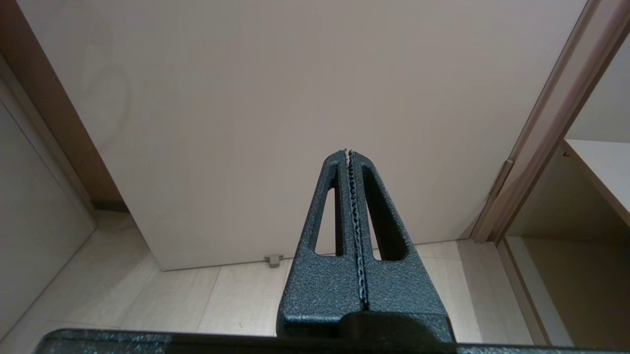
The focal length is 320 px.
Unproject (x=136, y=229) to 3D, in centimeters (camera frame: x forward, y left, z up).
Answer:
(95.9, 56.3, -15.9)

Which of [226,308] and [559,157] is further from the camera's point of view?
[226,308]

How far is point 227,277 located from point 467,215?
2.191 ft

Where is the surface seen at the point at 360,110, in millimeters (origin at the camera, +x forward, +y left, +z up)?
(595, -79, 127)

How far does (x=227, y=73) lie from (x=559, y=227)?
34.89 inches

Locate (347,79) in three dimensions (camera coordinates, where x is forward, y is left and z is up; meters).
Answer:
(0.551, -0.050, 0.173)

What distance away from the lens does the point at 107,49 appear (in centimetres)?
47.4

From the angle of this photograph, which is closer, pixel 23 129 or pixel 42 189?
pixel 23 129

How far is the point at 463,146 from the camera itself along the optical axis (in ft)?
2.242

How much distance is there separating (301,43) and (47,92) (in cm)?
68.2

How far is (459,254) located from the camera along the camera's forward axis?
2.899 feet

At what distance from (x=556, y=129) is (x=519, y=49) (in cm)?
21.5

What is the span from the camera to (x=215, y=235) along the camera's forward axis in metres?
0.771

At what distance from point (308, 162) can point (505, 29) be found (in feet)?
1.384

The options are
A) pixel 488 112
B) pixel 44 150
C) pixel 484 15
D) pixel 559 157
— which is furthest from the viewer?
pixel 44 150

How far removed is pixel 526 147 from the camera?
2.272 feet

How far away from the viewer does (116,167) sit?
59.9 cm

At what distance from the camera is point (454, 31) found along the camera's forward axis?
51.7 centimetres

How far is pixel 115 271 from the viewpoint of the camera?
850mm

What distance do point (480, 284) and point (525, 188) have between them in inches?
10.75

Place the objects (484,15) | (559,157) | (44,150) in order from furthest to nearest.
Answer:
(44,150) → (559,157) → (484,15)

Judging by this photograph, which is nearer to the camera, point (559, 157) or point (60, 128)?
point (559, 157)

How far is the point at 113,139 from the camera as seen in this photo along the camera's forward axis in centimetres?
56.1
